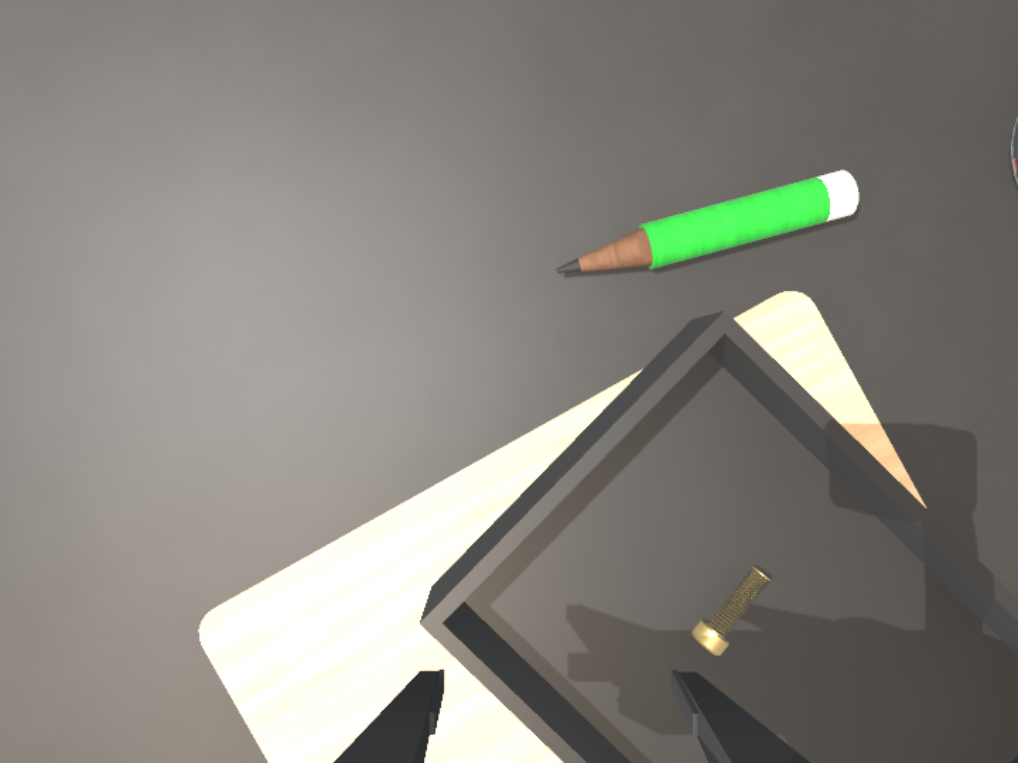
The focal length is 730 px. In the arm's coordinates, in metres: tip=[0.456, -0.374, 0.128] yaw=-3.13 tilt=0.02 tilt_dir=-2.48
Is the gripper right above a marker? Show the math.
Marker: pixel (727, 225)
Spot straight below the gripper: (536, 563)
Offset right in the image ≈ 0.068 m
Offset up in the image ≈ 0.123 m
Image right, in the arm's axes = (cos(yaw), sin(yaw)) = (cos(-3.13), sin(-3.13)) = (-1.000, -0.012)
Image up, in the arm's axes = (-sin(yaw), cos(yaw)) = (0.012, -1.000)
Move = offset right × image right + offset up × image up = 0.068 × (-1.000, -0.012) + 0.123 × (0.012, -1.000) = (-0.067, -0.124) m
New position = tip + move = (0.456, -0.374) + (-0.067, -0.124) = (0.389, -0.498) m
Length of the move = √((-0.067)² + (-0.124)²) = 0.141 m
Lined up (within 0.02 m)? 0.141 ≥ 0.02, so no
